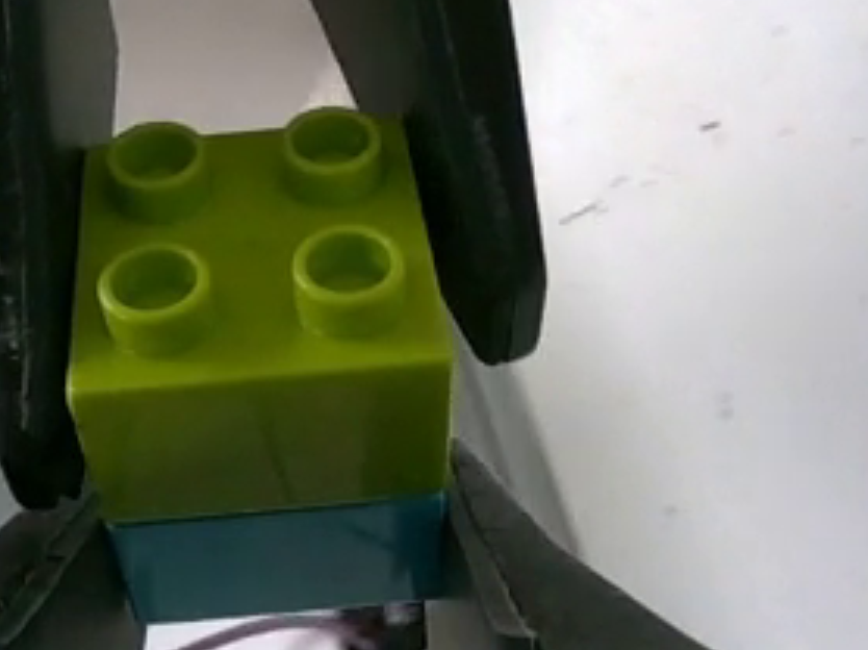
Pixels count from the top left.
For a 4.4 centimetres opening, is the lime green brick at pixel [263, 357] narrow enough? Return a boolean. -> True
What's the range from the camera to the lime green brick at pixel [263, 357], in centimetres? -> 10
